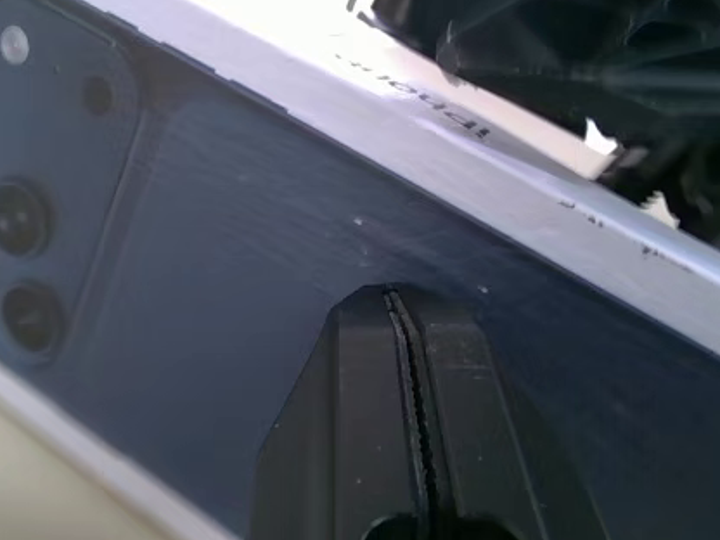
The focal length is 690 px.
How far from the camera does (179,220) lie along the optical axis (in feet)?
0.389

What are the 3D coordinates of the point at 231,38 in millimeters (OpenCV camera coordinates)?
(-21, -37, 106)

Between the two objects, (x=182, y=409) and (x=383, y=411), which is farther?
(x=182, y=409)

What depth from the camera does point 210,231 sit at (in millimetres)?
117

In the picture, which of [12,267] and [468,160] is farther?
[12,267]

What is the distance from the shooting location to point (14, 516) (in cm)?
12.8

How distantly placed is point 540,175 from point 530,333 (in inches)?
0.93

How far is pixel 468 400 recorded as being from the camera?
68 millimetres

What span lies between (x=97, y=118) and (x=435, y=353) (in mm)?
80

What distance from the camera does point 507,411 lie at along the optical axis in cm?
6.9

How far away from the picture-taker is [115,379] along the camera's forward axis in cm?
13.3

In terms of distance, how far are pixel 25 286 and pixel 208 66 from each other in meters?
0.062

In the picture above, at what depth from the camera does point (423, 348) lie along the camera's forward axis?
7.4cm

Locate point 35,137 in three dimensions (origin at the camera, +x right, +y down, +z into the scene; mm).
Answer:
(-61, -25, 124)

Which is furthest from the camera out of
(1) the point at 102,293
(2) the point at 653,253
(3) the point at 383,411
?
(1) the point at 102,293

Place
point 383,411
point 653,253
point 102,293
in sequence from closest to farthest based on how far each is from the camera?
point 383,411, point 653,253, point 102,293

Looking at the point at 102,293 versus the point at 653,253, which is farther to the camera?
the point at 102,293

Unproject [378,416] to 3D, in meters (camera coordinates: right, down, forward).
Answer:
(0.002, 0.014, 0.064)

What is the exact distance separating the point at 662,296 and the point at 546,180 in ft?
0.075

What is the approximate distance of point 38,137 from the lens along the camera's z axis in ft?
0.407

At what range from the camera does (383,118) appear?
102 millimetres

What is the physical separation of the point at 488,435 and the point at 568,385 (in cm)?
4.4

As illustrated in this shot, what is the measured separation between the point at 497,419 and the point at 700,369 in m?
0.047
